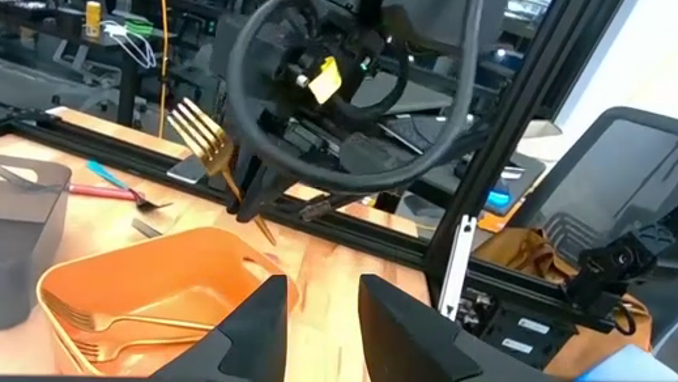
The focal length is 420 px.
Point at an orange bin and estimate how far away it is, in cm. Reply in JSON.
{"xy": [180, 277], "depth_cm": 45.9}
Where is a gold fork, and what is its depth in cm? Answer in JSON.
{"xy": [207, 135], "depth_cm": 26.4}
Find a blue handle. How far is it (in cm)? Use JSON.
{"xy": [93, 166], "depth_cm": 66.8}
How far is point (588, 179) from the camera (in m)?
1.131
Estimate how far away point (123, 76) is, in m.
2.248
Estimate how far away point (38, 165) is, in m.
0.483
